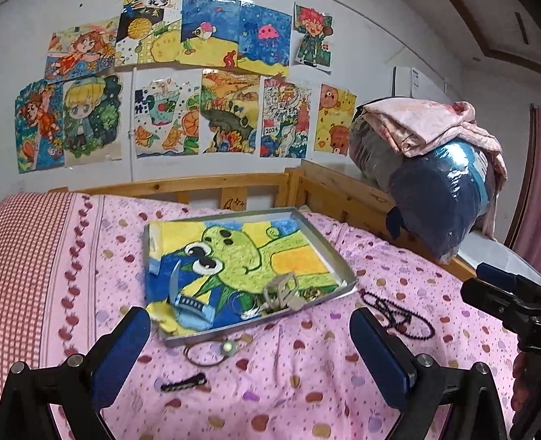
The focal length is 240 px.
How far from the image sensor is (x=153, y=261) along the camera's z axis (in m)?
0.378

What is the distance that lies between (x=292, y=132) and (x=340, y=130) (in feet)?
1.040

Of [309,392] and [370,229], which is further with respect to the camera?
[370,229]

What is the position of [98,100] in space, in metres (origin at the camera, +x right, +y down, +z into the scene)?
(-0.636, -0.480, 0.658)

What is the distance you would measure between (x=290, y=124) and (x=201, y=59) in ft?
1.700

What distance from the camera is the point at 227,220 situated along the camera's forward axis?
515 millimetres

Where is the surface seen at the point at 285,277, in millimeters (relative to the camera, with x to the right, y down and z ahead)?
(22, 86, 352)

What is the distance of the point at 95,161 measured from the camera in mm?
745

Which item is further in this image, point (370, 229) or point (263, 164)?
point (263, 164)

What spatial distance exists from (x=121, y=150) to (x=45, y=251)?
0.673 meters

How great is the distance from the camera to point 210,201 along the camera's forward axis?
1.026m

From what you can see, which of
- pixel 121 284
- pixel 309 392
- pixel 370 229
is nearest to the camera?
pixel 309 392

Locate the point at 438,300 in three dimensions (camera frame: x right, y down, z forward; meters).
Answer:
(0.318, 0.140, 0.349)

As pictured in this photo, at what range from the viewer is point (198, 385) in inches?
8.87

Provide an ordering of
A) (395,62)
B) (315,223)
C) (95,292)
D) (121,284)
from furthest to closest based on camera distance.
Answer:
(395,62) → (315,223) → (121,284) → (95,292)

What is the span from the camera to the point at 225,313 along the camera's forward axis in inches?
13.64

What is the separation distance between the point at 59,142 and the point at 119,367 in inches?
39.99

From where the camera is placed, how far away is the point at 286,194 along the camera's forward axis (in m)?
1.147

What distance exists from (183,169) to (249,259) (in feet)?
2.153

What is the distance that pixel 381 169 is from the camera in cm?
65.9

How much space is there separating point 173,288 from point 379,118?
0.667 m

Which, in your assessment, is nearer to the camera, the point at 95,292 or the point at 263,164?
the point at 95,292

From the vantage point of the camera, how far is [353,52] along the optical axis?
1076mm
